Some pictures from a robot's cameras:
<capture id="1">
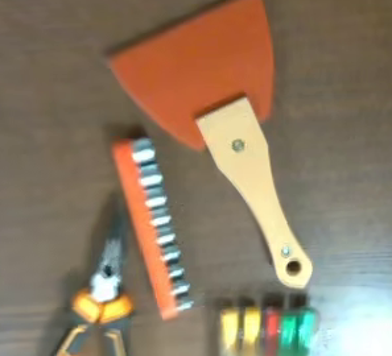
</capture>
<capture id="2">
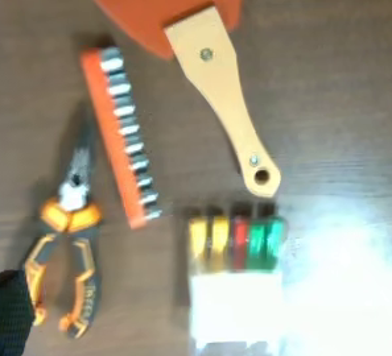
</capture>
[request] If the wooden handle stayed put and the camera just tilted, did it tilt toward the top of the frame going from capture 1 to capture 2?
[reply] no
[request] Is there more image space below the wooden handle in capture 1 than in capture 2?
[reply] no
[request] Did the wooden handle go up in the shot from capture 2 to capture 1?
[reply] no
